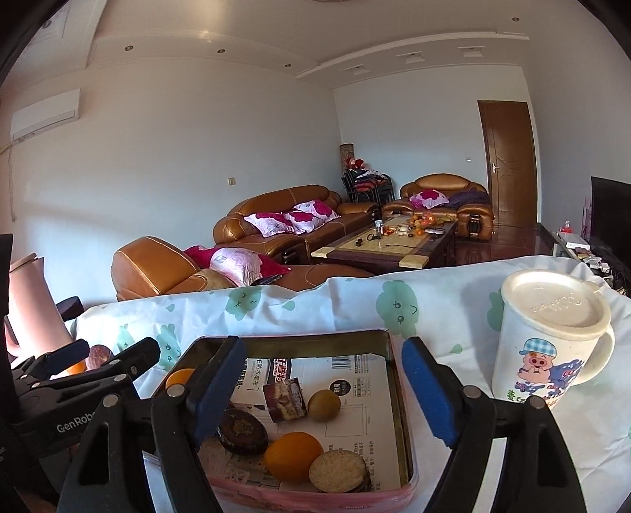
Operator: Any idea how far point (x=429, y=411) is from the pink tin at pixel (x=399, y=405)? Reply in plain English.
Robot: The distance is about 11.5 centimeters.
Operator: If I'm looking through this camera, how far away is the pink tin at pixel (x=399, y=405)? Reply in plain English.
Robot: Maybe 16.6 centimeters.
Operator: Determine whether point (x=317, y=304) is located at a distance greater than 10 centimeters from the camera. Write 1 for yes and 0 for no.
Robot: 1
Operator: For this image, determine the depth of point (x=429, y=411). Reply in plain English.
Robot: Maybe 7.3 centimeters.
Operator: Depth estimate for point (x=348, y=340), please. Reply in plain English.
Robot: Roughly 21.9 centimeters.
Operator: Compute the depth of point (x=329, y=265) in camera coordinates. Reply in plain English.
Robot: Depth: 159.0 centimeters.
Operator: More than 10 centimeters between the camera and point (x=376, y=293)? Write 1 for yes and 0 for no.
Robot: 1
